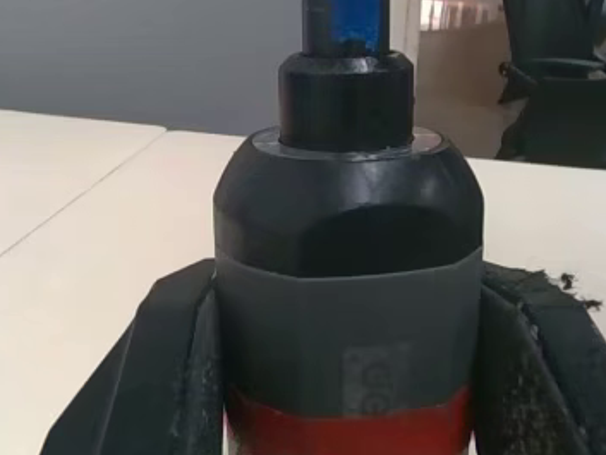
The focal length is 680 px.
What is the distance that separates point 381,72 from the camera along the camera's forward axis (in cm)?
7.7

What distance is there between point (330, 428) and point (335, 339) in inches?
0.45

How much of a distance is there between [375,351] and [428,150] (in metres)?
0.02

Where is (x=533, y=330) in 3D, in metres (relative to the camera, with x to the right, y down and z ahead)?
(0.024, 0.011, 0.072)

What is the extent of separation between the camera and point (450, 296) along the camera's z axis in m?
0.08

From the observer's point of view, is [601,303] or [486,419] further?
[601,303]

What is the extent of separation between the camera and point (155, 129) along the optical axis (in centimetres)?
62.7

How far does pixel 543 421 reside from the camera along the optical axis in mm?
67

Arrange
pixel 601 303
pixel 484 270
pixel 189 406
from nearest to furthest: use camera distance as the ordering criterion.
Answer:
pixel 189 406 → pixel 484 270 → pixel 601 303

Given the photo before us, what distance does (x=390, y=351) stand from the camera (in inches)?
2.97

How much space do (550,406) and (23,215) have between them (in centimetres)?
41.8

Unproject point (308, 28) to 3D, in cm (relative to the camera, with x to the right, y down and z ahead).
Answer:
(0.1, -2.3, 7.9)

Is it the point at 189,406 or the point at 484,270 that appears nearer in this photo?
the point at 189,406

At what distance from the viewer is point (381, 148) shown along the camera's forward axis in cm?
7.9

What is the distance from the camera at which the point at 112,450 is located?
2.43 inches

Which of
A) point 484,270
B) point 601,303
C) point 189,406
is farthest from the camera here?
point 601,303

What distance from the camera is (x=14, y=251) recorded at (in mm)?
383

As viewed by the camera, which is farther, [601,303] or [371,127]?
[601,303]

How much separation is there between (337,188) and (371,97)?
0.039 feet

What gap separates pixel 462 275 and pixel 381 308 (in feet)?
0.03

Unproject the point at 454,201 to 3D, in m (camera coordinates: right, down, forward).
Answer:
(0.017, -0.003, 0.076)

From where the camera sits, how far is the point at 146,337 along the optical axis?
2.90 inches
